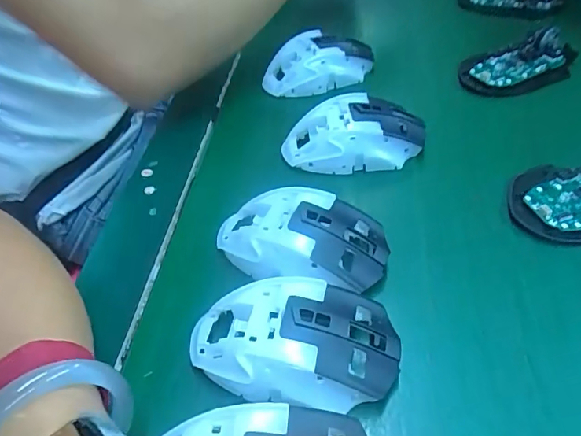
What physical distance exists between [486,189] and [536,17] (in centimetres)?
30.4

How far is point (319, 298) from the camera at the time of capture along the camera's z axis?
0.837ft

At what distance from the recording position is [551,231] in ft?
1.018

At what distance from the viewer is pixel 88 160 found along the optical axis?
60.2 centimetres

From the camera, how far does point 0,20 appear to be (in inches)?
17.96

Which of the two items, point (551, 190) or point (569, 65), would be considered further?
point (569, 65)

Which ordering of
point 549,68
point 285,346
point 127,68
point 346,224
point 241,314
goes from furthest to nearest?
point 549,68 → point 127,68 → point 346,224 → point 241,314 → point 285,346

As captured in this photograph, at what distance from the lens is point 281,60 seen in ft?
1.493

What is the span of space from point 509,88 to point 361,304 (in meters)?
0.284

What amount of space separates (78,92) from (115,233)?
0.180 metres

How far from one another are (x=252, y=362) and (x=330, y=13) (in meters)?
0.525

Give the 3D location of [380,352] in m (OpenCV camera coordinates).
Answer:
(0.048, 0.071, 0.244)

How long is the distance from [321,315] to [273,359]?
0.034 metres

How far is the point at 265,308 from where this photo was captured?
10.10 inches

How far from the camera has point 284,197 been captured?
314 mm

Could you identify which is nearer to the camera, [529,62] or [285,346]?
[285,346]

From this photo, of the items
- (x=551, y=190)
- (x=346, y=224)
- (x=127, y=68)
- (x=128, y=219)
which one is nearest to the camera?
(x=346, y=224)

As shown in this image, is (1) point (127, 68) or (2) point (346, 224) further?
(1) point (127, 68)

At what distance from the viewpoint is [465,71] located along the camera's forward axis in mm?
447

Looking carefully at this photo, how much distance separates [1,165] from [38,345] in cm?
41.2

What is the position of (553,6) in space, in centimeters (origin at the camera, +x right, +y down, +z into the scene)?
(30.1, -24.1, 52.8)

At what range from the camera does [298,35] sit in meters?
0.457

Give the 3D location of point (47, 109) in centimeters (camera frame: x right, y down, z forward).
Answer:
(-28.4, -12.7, 53.8)
